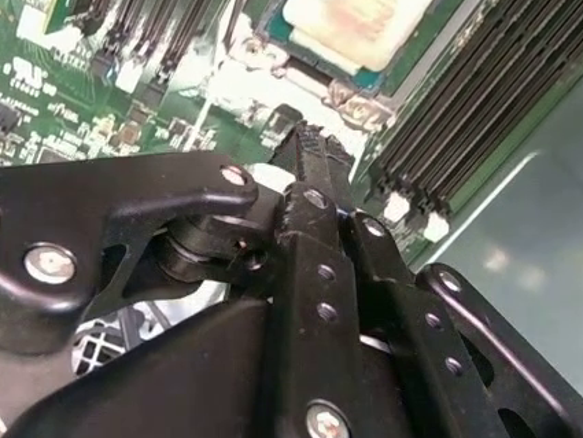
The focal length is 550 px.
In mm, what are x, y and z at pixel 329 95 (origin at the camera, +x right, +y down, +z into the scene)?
(14, -47, 204)

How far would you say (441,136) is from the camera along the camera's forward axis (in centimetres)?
21.7

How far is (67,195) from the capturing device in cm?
8.1

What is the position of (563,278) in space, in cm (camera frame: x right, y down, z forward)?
(8.8, 1.9, 18.0)

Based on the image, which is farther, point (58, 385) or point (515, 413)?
point (515, 413)

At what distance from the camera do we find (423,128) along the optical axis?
0.217 metres

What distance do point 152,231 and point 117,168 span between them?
0.013m

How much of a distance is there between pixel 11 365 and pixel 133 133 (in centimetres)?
16.3

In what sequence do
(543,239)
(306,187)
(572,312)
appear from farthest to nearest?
1. (543,239)
2. (572,312)
3. (306,187)

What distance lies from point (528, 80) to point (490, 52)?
0.020m

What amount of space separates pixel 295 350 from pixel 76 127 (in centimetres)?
17.6

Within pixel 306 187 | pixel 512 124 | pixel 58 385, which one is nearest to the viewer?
pixel 58 385

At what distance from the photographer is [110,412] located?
0.059 meters

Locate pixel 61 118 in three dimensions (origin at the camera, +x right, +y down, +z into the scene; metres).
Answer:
(-0.092, -0.040, 0.213)

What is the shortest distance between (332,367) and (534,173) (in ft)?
0.556

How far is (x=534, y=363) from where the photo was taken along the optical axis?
107mm

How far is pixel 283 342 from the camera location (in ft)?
0.242

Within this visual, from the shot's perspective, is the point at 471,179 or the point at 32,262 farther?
the point at 471,179

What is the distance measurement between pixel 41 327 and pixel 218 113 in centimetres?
15.8

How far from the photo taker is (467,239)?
23.4cm

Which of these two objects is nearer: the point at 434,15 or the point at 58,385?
the point at 58,385

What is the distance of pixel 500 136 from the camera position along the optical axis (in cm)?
21.9

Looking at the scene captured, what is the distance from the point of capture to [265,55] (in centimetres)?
19.5
